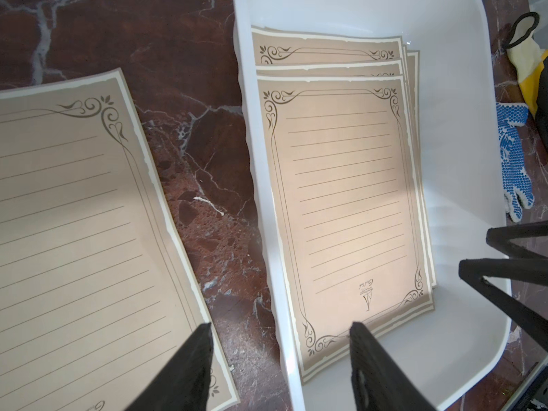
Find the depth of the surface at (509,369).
about 35.4 centimetres
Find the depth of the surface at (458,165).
about 24.9 centimetres
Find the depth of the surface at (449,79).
about 24.3 centimetres
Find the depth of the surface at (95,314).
about 16.4 centimetres
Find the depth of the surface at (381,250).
about 25.1 centimetres
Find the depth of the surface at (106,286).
about 16.6 centimetres
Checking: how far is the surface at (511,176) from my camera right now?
about 33.0 centimetres
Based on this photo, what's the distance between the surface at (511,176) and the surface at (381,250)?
about 26.2 centimetres
